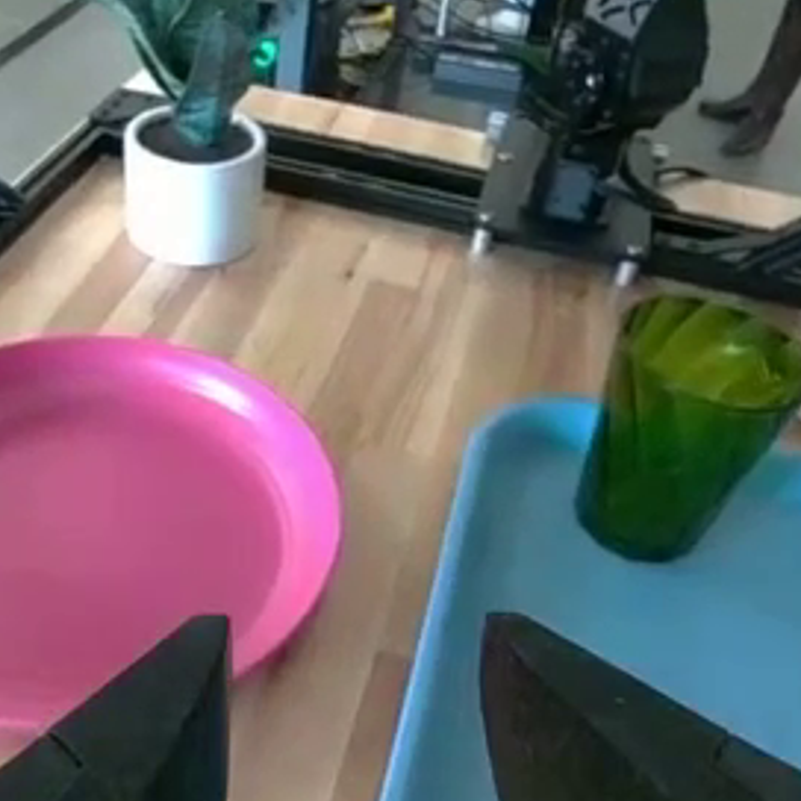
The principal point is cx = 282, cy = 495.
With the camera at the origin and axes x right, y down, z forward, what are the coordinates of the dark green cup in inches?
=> 8.0, -2.3, 17.8
